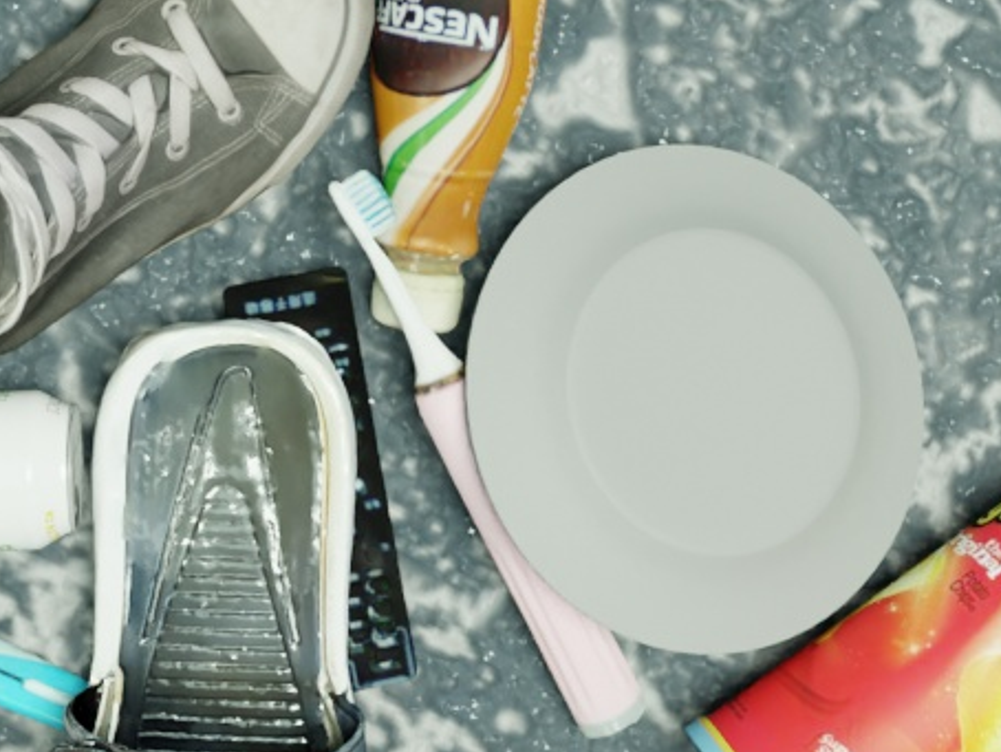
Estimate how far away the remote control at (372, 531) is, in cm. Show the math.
Opposite edges: (282, 274), (357, 684)
Actual size parallel to the image plane ≈ 15.0 cm
Size in pixels = √((357 - 282)² + (684 - 274)²) = 417 px
Focal length ≈ 2020 px
Distance = focal length × actual size / size in pixels = 2020 × 15.0 / 417 = 72.7 cm
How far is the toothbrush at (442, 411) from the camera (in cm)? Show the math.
Opposite edges: (339, 179), (620, 728)
Actual size parallel to the image plane ≈ 21.6 cm
Size in pixels = √((620 - 339)² + (728 - 179)²) = 617 px
Distance = focal length × actual size / size in pixels = 2020 × 21.6 / 617 = 70.7 cm
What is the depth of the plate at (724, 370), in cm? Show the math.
Opposite edges: (695, 145), (695, 655)
Actual size parallel to the image plane ≈ 17.9 cm
Size in pixels = 655 - 145 = 510 px
Distance = focal length × actual size / size in pixels = 2020 × 17.9 / 510 = 70.9 cm
